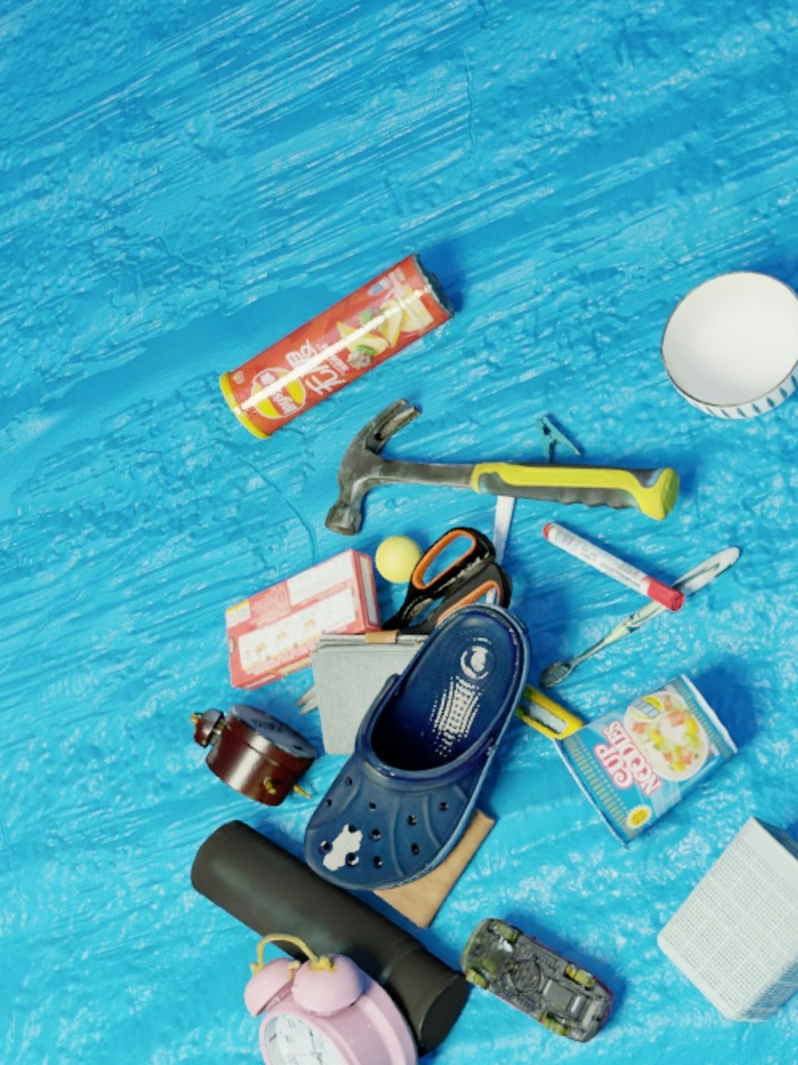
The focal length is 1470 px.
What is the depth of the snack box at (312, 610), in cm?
126.1
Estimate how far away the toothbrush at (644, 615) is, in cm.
115.4
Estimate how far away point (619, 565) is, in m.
1.161
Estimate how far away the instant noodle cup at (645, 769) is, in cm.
107.8
